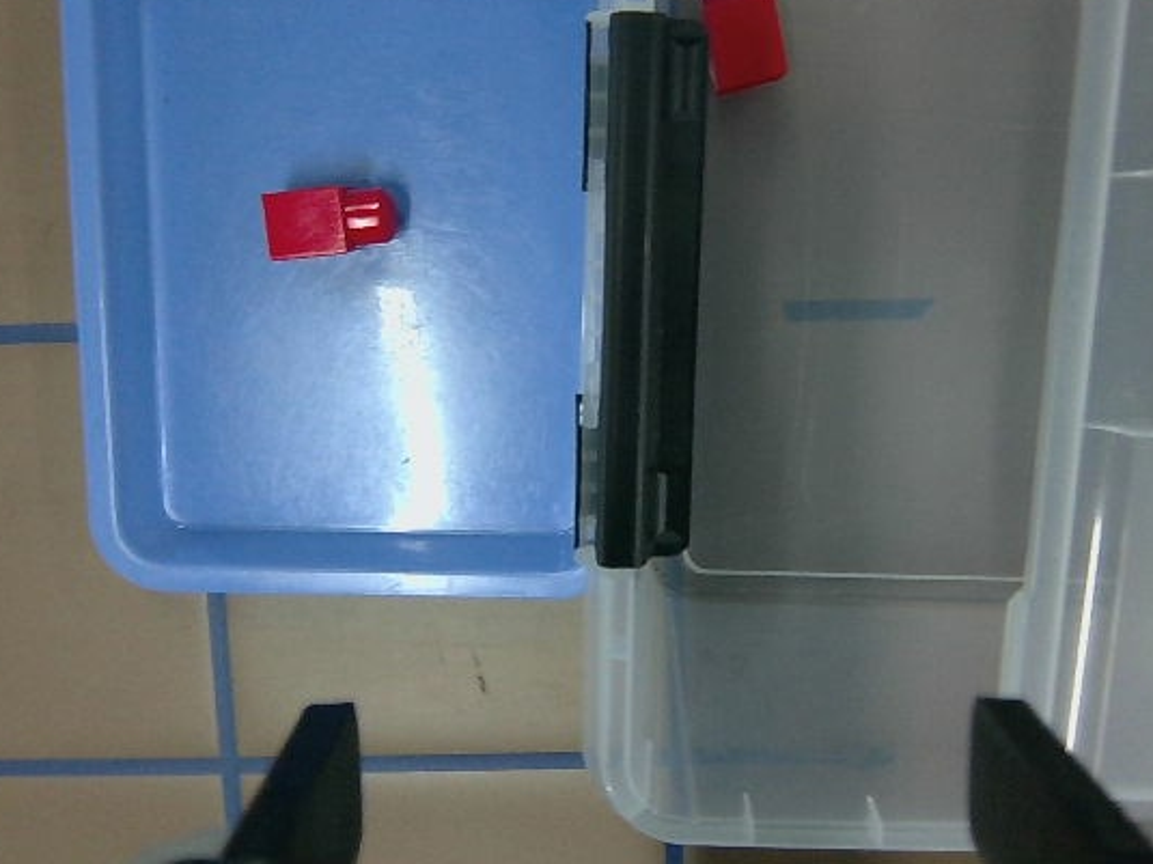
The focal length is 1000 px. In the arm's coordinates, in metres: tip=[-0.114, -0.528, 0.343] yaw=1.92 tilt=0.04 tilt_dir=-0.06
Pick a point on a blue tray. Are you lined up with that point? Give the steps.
Blue tray: at (332, 423)
Where the gripper would land: (640, 450)
Error right in the image: about -0.152 m
Error up in the image: about -0.028 m (measured in the arm's xy plane; from this camera angle, the point appears above the landing spot)
Image right, in the arm's axes = (cos(yaw), sin(yaw)) = (cos(1.92), sin(1.92)) = (-0.342, 0.940)
Image up, in the arm's axes = (-sin(yaw), cos(yaw)) = (-0.940, -0.342)
Move = error right * image right + error up * image up = -0.152 * (-0.342, 0.940) + (-0.028) * (-0.940, -0.342) = (0.078, -0.133) m
New position = tip + move = (-0.114, -0.528) + (0.078, -0.133) = (-0.036, -0.661) m
Distance to move = sqrt(0.078^2 + (-0.133)^2) = 0.154 m
Lined up (within 0.02 m)? 0.154 >= 0.02, so no
